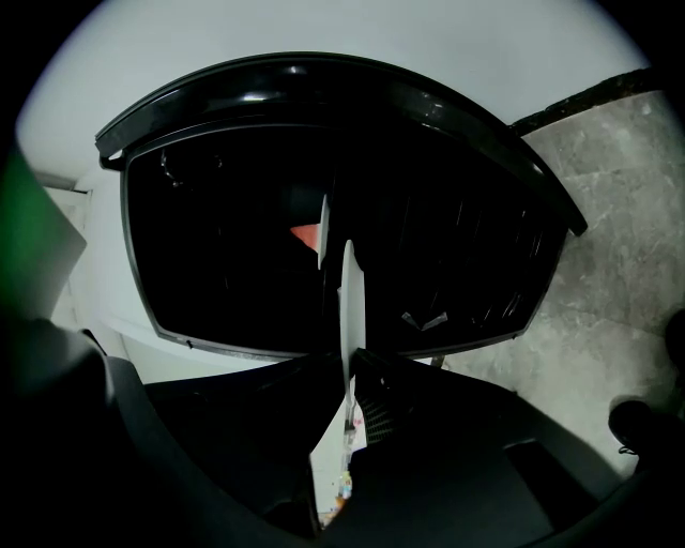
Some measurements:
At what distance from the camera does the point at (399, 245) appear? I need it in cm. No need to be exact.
About 46 centimeters.
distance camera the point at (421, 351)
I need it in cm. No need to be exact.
About 29 centimeters.
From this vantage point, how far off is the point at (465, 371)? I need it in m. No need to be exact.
About 0.61 meters.
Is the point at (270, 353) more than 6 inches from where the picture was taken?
Yes.
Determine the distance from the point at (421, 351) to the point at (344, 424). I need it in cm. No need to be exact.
About 119 centimeters.
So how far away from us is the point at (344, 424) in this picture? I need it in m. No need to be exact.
About 0.94 meters.
